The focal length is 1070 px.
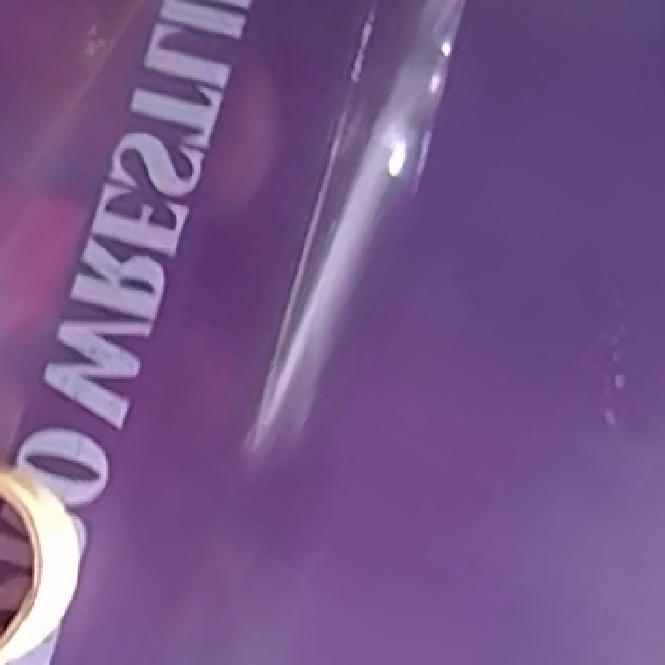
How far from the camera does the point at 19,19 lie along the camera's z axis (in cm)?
62.2

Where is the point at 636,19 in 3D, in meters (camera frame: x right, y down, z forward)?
(0.154, -0.159, 0.541)

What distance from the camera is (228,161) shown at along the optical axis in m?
0.645

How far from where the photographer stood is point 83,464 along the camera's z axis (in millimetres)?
479

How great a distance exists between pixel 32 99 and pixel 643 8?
35.5 cm

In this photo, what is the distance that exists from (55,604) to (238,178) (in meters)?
0.281

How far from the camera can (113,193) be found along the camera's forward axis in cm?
49.4

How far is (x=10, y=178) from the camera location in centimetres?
65.1

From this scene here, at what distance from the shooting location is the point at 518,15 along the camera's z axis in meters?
0.558

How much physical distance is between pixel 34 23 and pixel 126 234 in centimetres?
20.6

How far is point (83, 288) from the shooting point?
0.488 m

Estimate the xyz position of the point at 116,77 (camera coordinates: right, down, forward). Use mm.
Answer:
(-129, -152, 628)

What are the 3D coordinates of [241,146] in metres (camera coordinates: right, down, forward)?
(-0.054, -0.111, 0.635)

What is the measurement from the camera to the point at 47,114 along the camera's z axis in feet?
2.099

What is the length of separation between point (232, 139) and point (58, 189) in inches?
4.44

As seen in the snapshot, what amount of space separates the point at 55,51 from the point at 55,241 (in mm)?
116

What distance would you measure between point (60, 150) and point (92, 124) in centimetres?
2.6

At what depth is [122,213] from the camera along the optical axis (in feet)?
1.616
